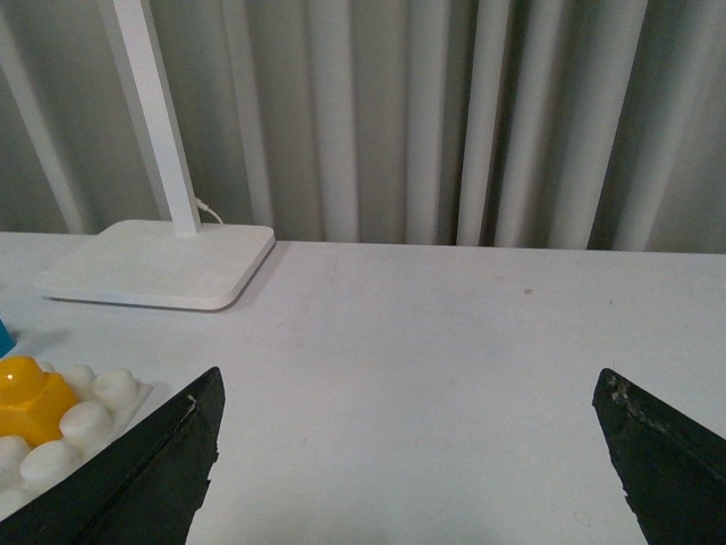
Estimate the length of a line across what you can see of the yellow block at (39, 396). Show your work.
True size ~ 4.7 cm
Edge pixels: (39, 365), (39, 444)
Apparent size = 444 - 365 = 79 px
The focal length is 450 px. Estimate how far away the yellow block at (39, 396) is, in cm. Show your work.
Depth = focal length * true size / apparent size = 450 * 4.7 / 79 = 26.8 cm
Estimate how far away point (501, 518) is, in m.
0.250
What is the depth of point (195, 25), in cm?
49.4
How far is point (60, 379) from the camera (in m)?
0.279
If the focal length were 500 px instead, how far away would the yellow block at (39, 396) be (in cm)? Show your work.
Depth = focal length * true size / apparent size = 500 * 4.7 / 79 = 29.7 cm
